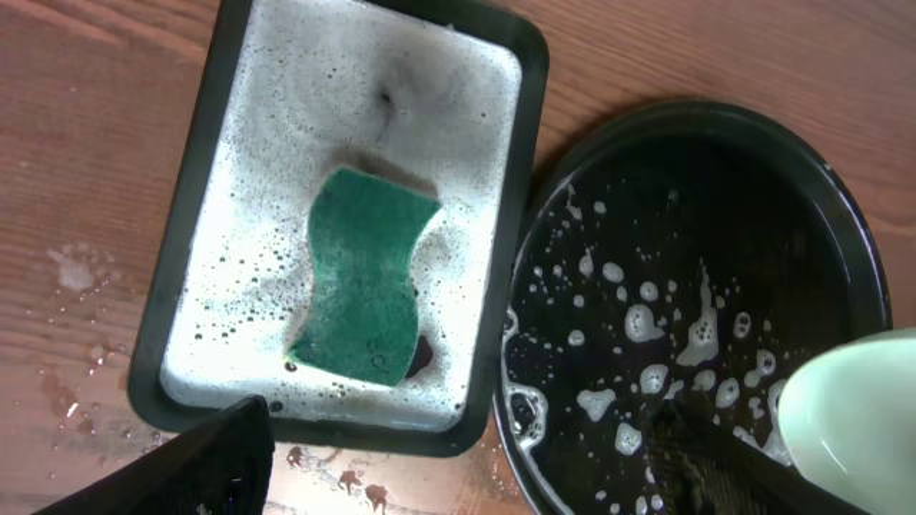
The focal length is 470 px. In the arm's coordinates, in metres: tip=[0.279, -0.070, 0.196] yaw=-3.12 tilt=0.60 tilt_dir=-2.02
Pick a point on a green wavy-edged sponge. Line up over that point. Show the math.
Green wavy-edged sponge: at (365, 272)
Spot straight below the gripper: (368, 339)
Gap right in the picture ≈ -0.002 m
Gap up in the picture ≈ 0.037 m
Picture right, in the arm's axes = (cos(yaw), sin(yaw)) = (cos(-3.12), sin(-3.12)) = (-1.000, -0.022)
Picture up, in the arm's axes = (-sin(yaw), cos(yaw)) = (0.022, -1.000)
Move = gap right × picture right + gap up × picture up = -0.002 × (-1.000, -0.022) + 0.037 × (0.022, -1.000) = (0.003, -0.037) m
New position = tip + move = (0.279, -0.070) + (0.003, -0.037) = (0.282, -0.107) m
Length of the move = √(0.003² + (-0.037)²) = 0.037 m
Lined up to begin with (within 0.02 m)? 0.037 ≥ 0.02, so no
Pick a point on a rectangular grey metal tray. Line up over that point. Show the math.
Rectangular grey metal tray: at (201, 243)
Spot straight below the gripper: (368, 339)
Gap right in the picture ≈ -0.091 m
Gap up in the picture ≈ 0.052 m
Picture right, in the arm's axes = (cos(yaw), sin(yaw)) = (cos(-3.12), sin(-3.12)) = (-1.000, -0.022)
Picture up, in the arm's axes = (-sin(yaw), cos(yaw)) = (0.022, -1.000)
Move = gap right × picture right + gap up × picture up = -0.091 × (-1.000, -0.022) + 0.052 × (0.022, -1.000) = (0.092, -0.050) m
New position = tip + move = (0.279, -0.070) + (0.092, -0.050) = (0.371, -0.120) m
Length of the move = √(0.092² + (-0.050)²) = 0.105 m
Lined up to begin with (within 0.02 m)? 0.105 ≥ 0.02, so no
